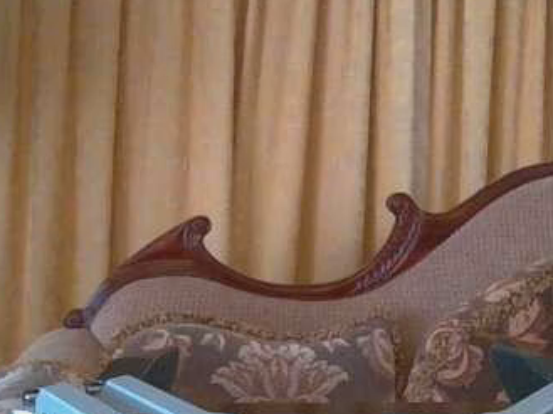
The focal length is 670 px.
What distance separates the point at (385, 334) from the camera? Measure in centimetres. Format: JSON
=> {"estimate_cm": 163.7}
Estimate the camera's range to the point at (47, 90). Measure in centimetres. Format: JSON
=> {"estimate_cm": 222.8}
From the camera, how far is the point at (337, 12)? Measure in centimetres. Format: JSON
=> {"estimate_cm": 229.6}
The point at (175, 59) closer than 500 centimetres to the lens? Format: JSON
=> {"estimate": true}
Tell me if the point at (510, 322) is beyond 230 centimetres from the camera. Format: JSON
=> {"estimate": false}
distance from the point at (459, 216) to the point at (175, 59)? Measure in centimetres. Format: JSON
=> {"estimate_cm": 108.9}
